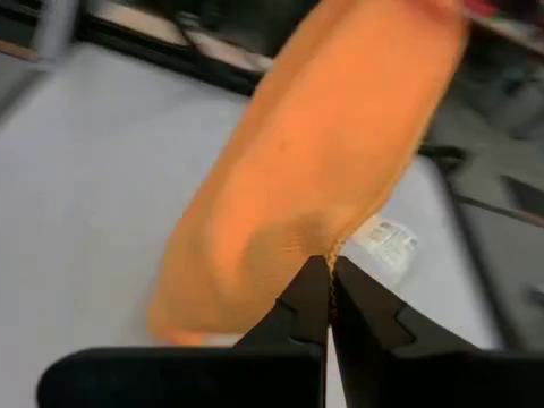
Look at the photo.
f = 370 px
### does pixel (x=490, y=169) exceed 500 centimeters in distance from the camera
(Y/N)
N

### What's the depth to pixel (x=541, y=322)? Answer in cm. Just the number.
186

### For pixel (x=50, y=230) and pixel (x=423, y=272), which is farther from the camera?
pixel (x=423, y=272)

### Pixel (x=153, y=271) is how far from the camera? Answer in cm. Just the number.
42

### Determine the distance from pixel (x=490, y=169) to pixel (x=50, y=230). Answer in cm. Just the number.
305

### dist pixel (x=153, y=271) to pixel (x=504, y=66)? Answer in cm. Just the number.
419

### What's the distance to pixel (x=542, y=238) from the camera position? Answer in cm. Just the number.
237

### Could you work out the distance between pixel (x=423, y=272) and pixel (x=541, y=322)? Answer in cm. Just the number.
184

